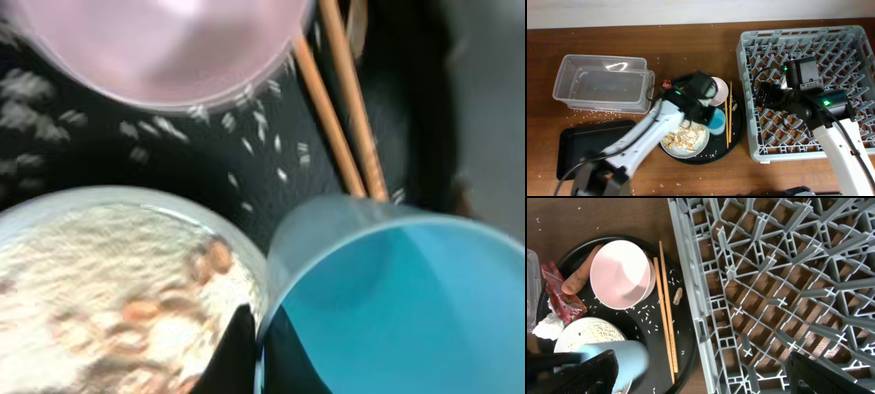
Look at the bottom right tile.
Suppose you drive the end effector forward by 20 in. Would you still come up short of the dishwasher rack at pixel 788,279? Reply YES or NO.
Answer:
NO
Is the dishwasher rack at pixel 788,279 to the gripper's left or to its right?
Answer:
right
